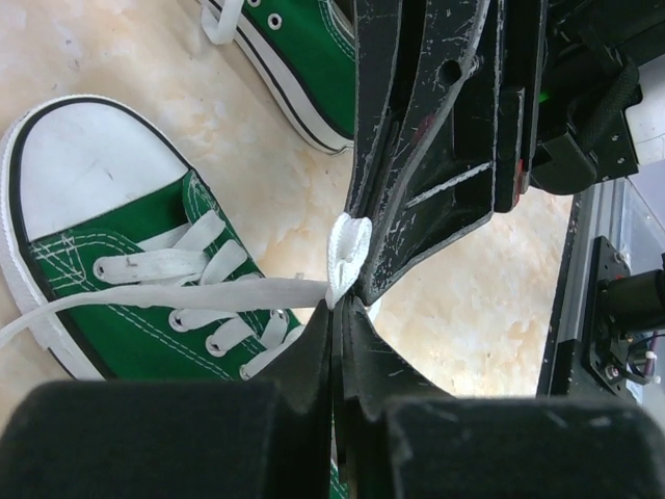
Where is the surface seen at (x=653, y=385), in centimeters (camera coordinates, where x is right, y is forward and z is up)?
(38.4, 52.4, -16.2)

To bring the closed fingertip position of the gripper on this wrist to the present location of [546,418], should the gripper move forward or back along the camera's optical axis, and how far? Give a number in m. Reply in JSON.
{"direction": "back", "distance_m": 0.117}

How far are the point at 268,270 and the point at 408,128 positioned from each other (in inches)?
5.47

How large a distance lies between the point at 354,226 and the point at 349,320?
36 mm

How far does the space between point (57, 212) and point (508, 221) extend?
0.394m

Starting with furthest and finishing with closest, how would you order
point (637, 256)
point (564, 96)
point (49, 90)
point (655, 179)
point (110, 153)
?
point (655, 179)
point (637, 256)
point (564, 96)
point (49, 90)
point (110, 153)

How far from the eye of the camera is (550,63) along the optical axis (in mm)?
231

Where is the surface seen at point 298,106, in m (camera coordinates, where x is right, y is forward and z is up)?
(-0.022, 0.295, 0.094)

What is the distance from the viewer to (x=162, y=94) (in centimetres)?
25.6

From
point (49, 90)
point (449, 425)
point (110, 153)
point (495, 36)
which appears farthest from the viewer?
point (49, 90)

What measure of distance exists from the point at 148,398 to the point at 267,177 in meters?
0.257

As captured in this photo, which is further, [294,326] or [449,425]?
[294,326]

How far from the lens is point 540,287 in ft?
1.461

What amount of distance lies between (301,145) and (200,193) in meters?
0.125

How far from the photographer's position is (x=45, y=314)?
6.54 inches

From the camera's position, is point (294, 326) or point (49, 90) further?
point (49, 90)

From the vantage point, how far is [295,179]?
0.296 m

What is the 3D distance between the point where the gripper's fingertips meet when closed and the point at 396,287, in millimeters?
177

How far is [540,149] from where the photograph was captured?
256mm

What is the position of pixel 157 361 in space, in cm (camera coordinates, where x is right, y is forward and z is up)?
(-6.9, 17.9, -4.4)

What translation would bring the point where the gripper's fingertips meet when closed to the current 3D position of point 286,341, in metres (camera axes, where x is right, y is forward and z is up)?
(-0.022, 0.035, -0.018)

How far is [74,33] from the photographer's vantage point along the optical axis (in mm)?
236

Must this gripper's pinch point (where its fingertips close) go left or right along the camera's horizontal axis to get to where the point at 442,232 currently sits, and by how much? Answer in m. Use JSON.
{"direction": "right", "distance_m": 0.040}

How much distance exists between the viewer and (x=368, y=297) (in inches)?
5.76

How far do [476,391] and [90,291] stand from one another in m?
0.278

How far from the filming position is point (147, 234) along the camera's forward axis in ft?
0.597

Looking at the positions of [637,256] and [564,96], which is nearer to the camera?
[564,96]
